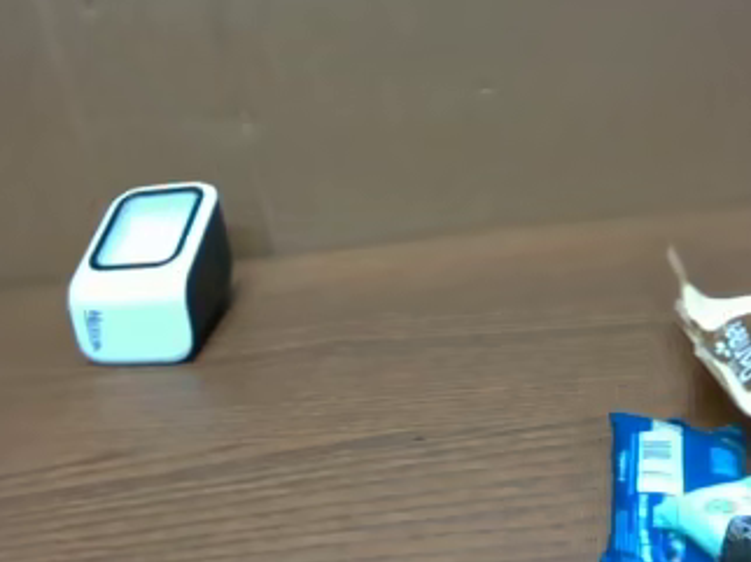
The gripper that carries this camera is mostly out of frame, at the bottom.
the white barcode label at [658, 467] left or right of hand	right
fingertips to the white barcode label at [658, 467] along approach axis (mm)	179
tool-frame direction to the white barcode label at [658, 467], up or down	down
